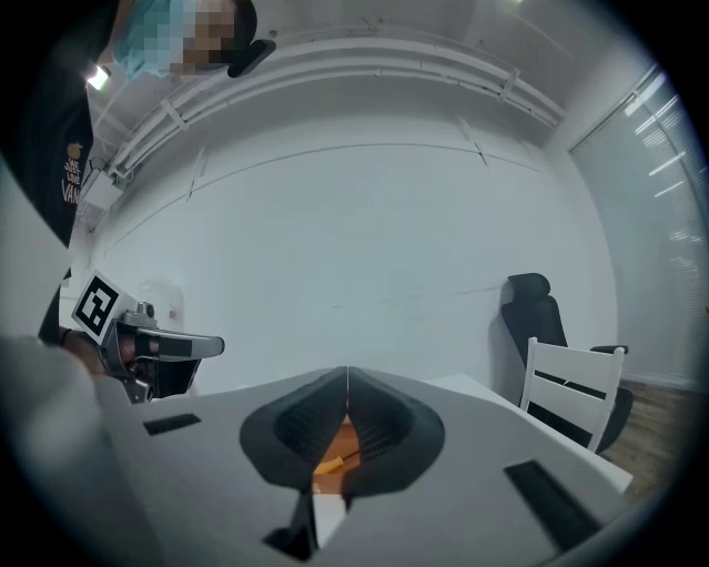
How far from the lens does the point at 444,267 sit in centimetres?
83.2

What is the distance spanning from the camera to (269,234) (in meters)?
0.921

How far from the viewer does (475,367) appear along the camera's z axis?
2.443ft

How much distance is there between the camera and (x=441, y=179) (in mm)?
916

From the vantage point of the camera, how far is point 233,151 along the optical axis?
3.575 ft

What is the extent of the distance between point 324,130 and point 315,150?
0.261 m

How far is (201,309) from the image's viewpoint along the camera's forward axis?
885 millimetres

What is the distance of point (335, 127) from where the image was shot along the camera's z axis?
1.044 metres

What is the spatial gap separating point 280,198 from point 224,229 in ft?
1.483

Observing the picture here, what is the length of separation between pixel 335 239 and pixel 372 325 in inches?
19.49

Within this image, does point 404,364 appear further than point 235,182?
No

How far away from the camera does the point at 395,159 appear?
95.6 cm

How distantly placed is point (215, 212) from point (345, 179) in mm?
993

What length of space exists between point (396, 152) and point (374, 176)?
29.4 centimetres

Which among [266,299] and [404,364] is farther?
[266,299]

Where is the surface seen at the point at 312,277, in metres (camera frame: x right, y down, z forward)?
(-0.222, -0.029, 0.865)

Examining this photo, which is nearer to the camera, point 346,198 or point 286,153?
point 346,198

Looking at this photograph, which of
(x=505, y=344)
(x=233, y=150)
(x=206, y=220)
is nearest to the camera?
(x=505, y=344)

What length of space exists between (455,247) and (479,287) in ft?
0.862

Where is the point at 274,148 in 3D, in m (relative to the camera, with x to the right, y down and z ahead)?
(-0.641, -1.083, 1.045)

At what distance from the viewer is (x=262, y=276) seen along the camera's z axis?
2.903 ft

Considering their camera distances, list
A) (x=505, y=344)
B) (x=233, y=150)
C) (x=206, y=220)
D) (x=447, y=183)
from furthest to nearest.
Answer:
(x=233, y=150) > (x=206, y=220) > (x=447, y=183) > (x=505, y=344)

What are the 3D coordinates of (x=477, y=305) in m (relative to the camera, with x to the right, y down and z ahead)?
(0.672, 0.123, 0.792)
